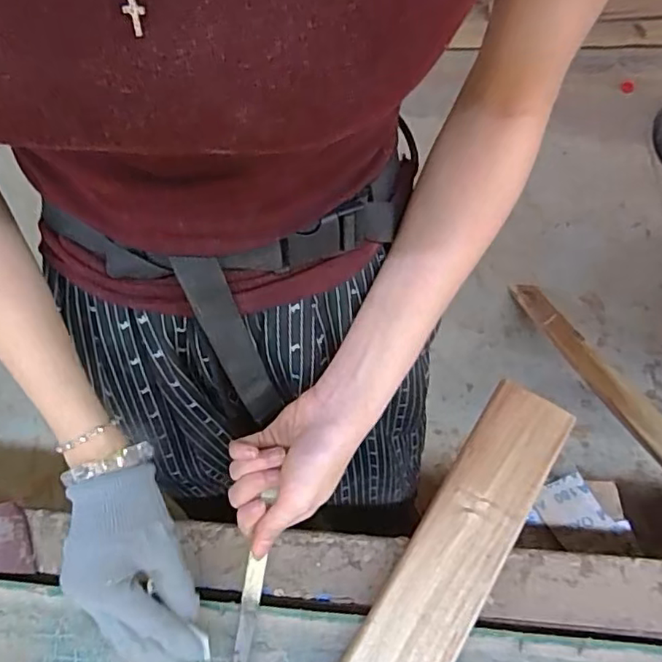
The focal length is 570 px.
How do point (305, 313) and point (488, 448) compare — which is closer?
point (305, 313)

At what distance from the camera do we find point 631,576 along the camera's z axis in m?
0.422

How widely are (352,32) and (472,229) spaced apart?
19.3 centimetres

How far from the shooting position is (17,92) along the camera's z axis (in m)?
0.163

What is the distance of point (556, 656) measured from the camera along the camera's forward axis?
0.376m

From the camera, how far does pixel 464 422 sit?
50.10 inches

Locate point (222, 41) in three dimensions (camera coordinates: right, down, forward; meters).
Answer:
(-0.031, -0.078, 0.158)

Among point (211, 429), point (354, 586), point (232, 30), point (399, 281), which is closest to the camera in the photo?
point (232, 30)

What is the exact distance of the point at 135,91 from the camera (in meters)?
0.166

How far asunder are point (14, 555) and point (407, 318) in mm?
334

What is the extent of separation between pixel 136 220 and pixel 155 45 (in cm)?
14.1

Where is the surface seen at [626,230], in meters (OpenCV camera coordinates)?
(0.705, -0.237, 1.486)

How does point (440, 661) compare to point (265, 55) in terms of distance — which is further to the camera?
point (440, 661)

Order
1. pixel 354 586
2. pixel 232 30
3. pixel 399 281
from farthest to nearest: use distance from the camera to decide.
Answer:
pixel 354 586 → pixel 399 281 → pixel 232 30

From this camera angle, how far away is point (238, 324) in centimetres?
33.5

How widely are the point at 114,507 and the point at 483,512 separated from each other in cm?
24.3

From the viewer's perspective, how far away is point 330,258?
34.2cm

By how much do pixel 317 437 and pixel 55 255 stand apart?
195 millimetres

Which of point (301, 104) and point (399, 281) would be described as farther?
point (399, 281)

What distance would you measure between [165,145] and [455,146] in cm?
19.8

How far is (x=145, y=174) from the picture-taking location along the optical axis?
258 millimetres

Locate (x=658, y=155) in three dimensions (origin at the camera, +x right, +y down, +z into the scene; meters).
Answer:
(0.826, -0.443, 1.586)

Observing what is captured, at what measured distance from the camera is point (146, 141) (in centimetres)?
18.8
